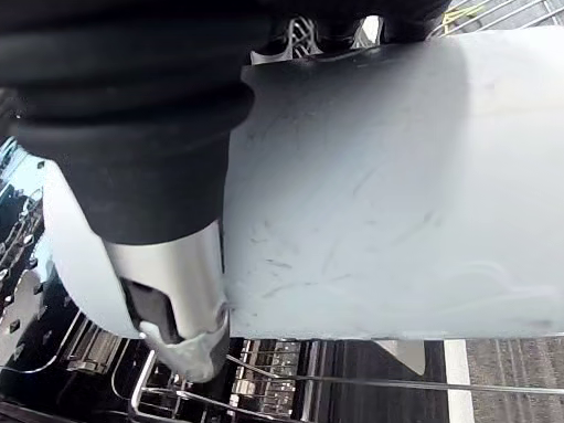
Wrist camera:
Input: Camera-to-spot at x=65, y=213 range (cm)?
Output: ~7.8 centimeters
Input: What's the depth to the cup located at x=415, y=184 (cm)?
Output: ~6.9 centimeters
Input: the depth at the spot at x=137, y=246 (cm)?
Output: ~5.9 centimeters
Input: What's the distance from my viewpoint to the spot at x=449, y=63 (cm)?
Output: ~7.2 centimeters
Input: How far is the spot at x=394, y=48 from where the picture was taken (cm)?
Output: ~8.0 centimeters
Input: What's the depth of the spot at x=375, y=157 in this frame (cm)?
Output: ~7.2 centimeters
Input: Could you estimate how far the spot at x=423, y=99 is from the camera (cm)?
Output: ~7.2 centimeters
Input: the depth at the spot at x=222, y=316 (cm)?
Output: ~7.6 centimeters
